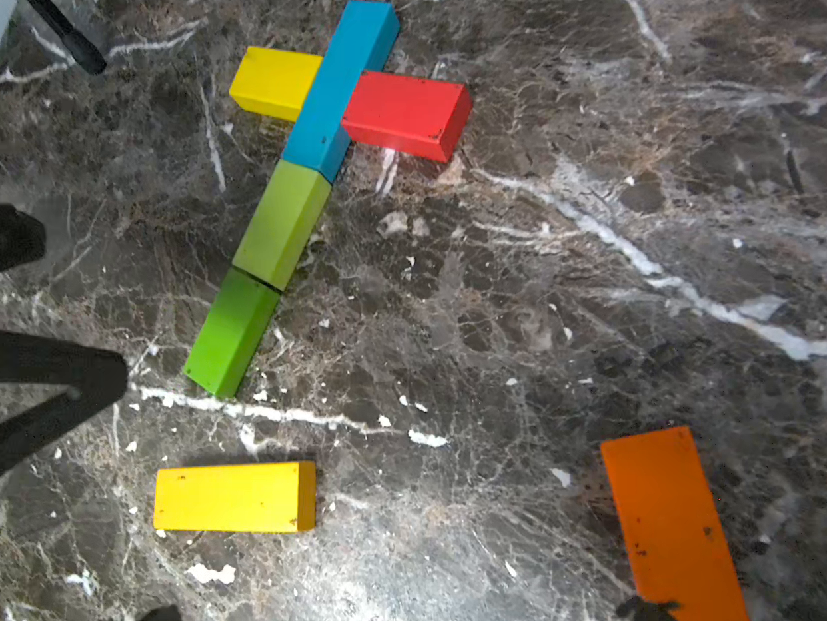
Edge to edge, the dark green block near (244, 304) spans 0.033 m.
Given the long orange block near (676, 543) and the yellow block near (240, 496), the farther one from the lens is the yellow block.
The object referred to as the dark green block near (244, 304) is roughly 0.059 m long.
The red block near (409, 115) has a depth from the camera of 0.218 m.
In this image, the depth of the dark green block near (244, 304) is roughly 0.239 m.
